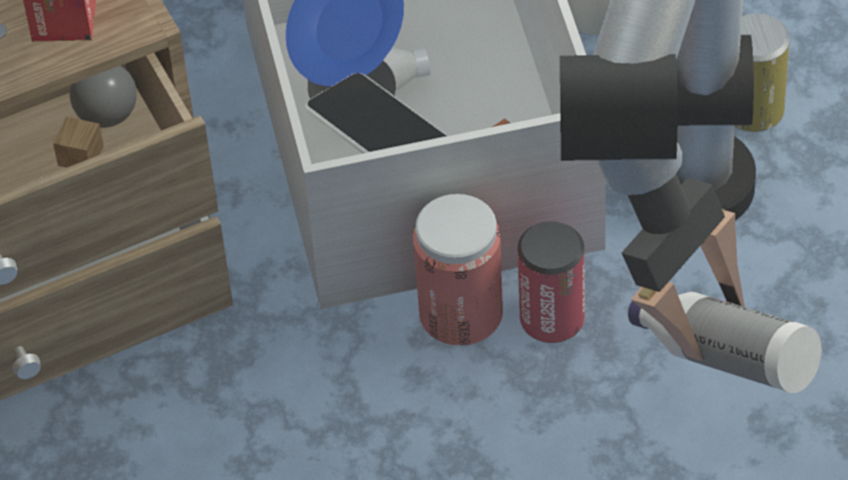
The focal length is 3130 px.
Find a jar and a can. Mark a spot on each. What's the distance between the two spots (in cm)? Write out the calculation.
Jar: at (458, 270), depth ≈ 305.0 cm
Can: at (551, 281), depth ≈ 306.5 cm
Difference in the image plane ≈ 9.2 cm
Depth difference = 306.5 - 305.0 = 1.5 cm
Total distance = √(difference in the image plane² + depth difference²) = √(9.2² + 1.5²) = 9.3 cm
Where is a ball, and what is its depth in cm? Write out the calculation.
Position in the image: (104, 97)
Opposite edges: (75, 112), (135, 88)
Span in the image = √((135 - 75)² + (112 - 88)²) = 65 px
Actual span ≈ 6.4 cm
Depth = focal length × actual span / span in the image = 3130 × 6.4 / 65 = 308.2 cm
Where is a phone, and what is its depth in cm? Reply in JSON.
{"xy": [369, 116], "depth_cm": 320.4}
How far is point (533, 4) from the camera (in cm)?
330.3
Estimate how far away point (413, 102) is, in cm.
335.1
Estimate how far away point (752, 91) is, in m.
3.08
